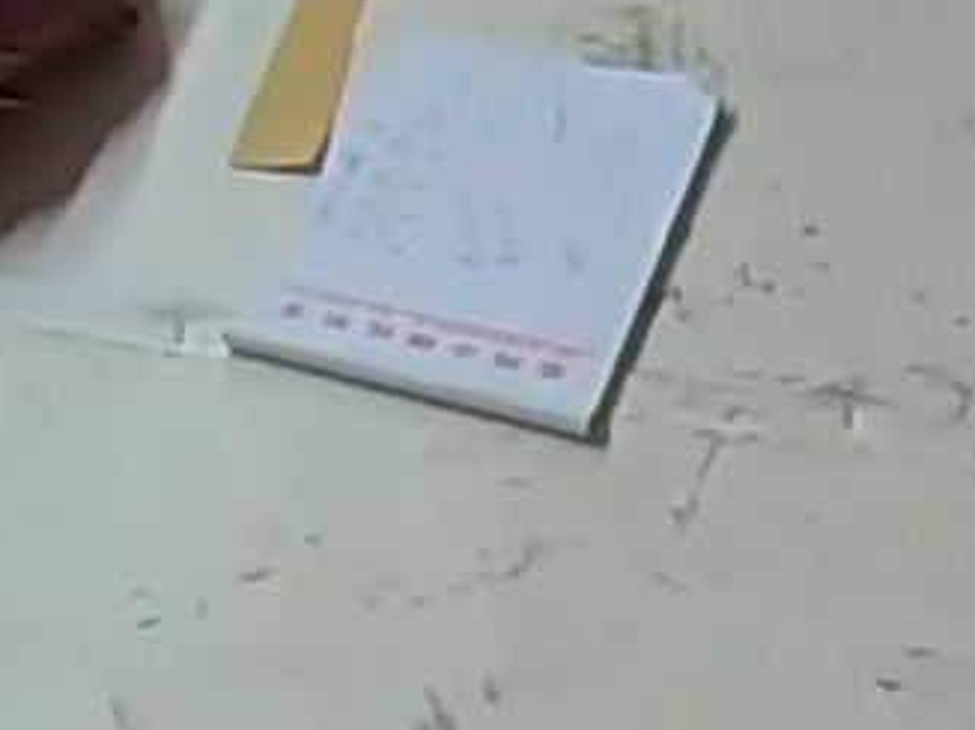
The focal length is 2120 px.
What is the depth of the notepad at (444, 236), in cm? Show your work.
Edges: (543, 51), (405, 393)
Real size ≈ 15.1 cm
Apparent size = sqrt((543 - 405)^2 + (393 - 51)^2) = 369 px
Depth = focal length * real size / apparent size = 2120 * 15.1 / 369 = 86.8 cm
